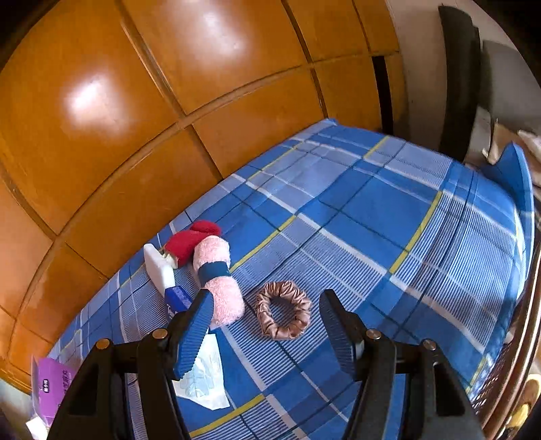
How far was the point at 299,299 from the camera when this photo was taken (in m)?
0.210

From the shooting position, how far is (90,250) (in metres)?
0.347

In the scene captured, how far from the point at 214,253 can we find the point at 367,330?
0.229 metres

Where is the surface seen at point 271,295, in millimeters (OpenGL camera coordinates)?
(6, -67, -227)

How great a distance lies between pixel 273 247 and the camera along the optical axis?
282 millimetres

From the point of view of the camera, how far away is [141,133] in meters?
0.319

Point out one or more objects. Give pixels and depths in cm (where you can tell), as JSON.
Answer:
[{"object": "red fuzzy sock", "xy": [189, 238], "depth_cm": 30.9}, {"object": "navy band", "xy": [216, 272]}, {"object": "blue plaid bedcover", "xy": [355, 216], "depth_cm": 26.4}]

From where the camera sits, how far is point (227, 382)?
0.181 meters

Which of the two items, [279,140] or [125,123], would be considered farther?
[279,140]

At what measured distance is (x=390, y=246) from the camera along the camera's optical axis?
215 millimetres

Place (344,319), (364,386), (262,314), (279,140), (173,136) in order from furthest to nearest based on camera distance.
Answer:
(279,140), (173,136), (262,314), (344,319), (364,386)

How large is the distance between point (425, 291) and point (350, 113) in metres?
0.666

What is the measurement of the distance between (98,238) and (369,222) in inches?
20.31

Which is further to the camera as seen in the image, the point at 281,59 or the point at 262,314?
the point at 281,59

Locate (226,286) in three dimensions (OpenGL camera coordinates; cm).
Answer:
(-4.6, -5.9, -23.6)

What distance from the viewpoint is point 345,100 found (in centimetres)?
55.7

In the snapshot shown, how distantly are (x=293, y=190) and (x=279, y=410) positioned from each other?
316 millimetres

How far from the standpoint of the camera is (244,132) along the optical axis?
0.446 meters
